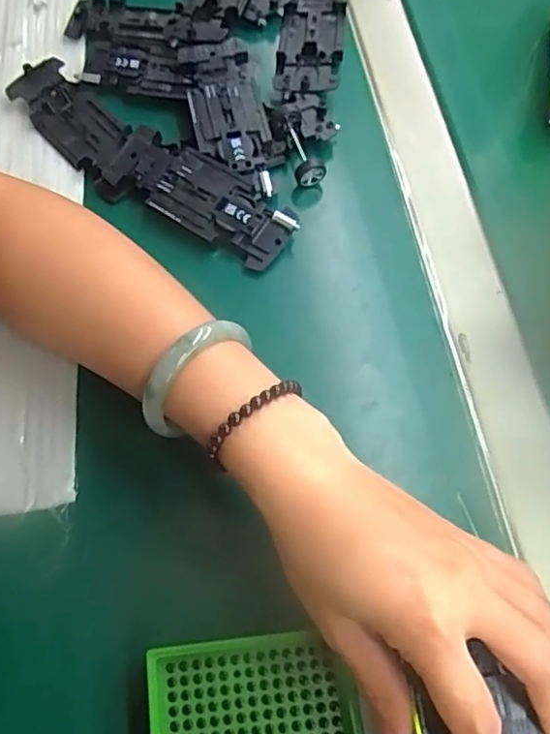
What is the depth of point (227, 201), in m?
0.372
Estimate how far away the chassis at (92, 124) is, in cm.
40.7
